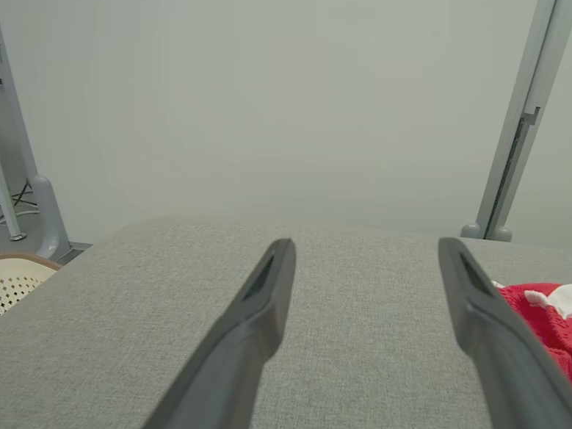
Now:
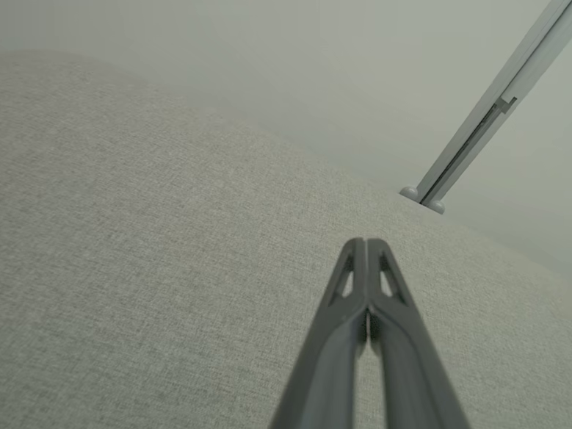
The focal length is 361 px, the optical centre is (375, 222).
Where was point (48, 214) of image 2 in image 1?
[181, 356]
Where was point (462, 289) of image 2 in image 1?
hidden
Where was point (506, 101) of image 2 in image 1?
[530, 113]
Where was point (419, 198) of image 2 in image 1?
[482, 232]
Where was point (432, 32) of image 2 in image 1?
[437, 83]
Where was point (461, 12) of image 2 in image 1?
[456, 56]
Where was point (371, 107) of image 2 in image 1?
[406, 166]
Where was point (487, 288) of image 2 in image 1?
out of view
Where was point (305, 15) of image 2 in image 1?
[325, 114]
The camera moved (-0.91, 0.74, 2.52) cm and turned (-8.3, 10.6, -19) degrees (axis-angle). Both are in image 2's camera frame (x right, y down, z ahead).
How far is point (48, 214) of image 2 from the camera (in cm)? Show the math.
In image 1: (181, 356)
Lens distortion: too large to triangulate
Depth ≈ 20.3 cm
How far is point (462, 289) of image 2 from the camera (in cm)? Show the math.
In image 1: hidden, so can't triangulate
Depth ≈ 34.8 cm
